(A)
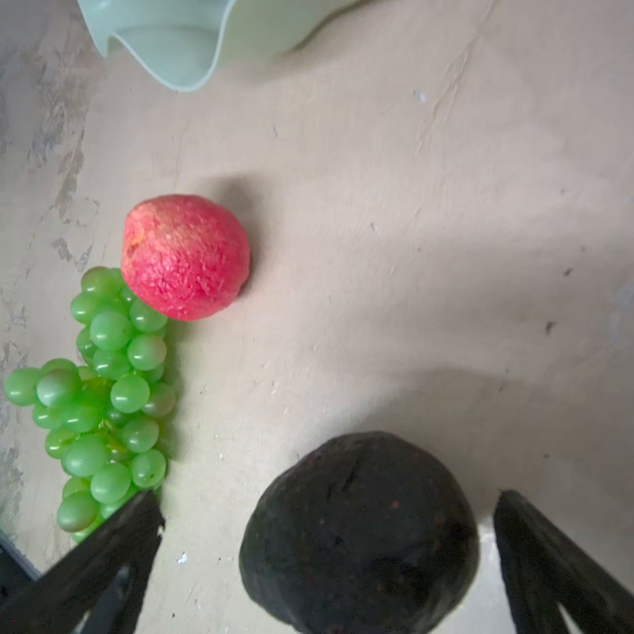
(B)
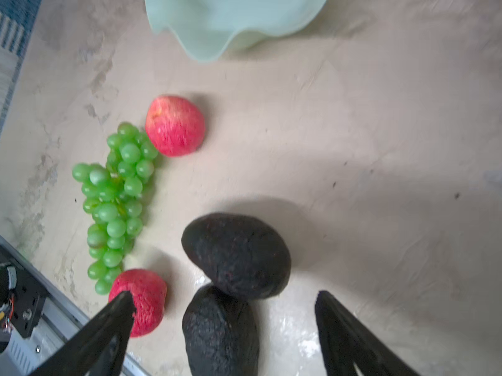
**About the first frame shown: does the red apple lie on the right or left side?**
left

